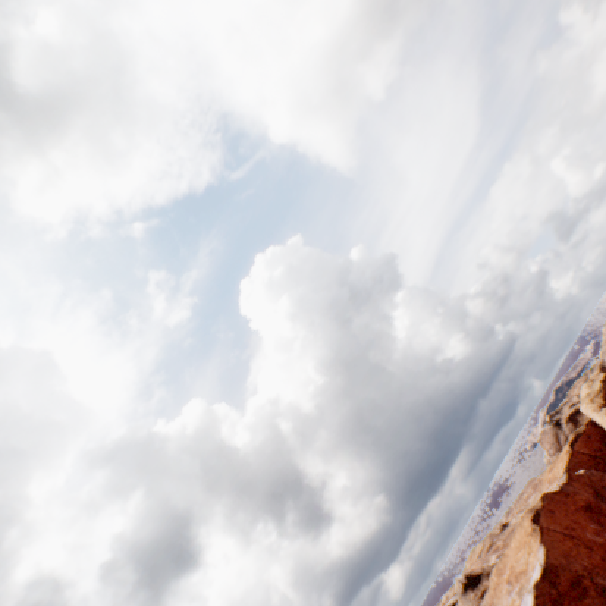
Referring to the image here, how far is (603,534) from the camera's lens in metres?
34.0

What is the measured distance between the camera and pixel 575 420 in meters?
75.4

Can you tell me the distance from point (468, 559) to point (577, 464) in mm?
23521

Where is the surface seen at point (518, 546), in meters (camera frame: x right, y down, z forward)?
(14.59, 17.06, 34.17)

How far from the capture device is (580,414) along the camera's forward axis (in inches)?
2950

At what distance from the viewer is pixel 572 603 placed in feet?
91.4

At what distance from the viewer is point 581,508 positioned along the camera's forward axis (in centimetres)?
3684

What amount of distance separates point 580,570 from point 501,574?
6264mm

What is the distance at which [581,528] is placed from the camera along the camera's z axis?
33.6 meters

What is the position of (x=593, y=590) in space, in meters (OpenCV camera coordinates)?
(16.32, 16.65, 28.76)

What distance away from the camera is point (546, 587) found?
27847 mm

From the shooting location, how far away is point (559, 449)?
7803 cm

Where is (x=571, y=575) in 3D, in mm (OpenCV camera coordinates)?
(15167, 15905, 28802)

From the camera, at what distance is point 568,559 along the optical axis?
29892 millimetres
